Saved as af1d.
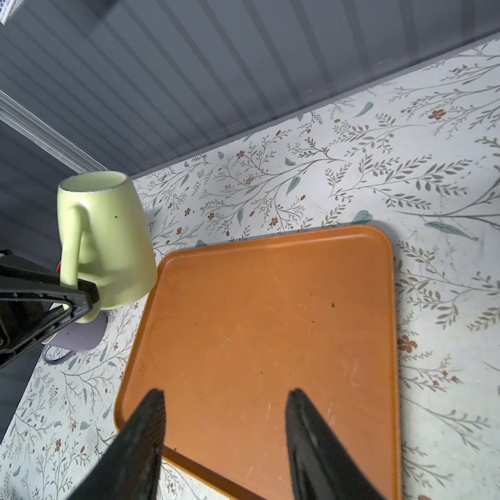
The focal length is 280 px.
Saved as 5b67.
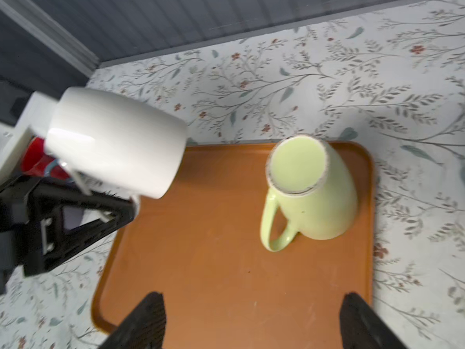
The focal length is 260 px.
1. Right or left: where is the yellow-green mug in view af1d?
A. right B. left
B
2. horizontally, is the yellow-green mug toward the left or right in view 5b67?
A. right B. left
A
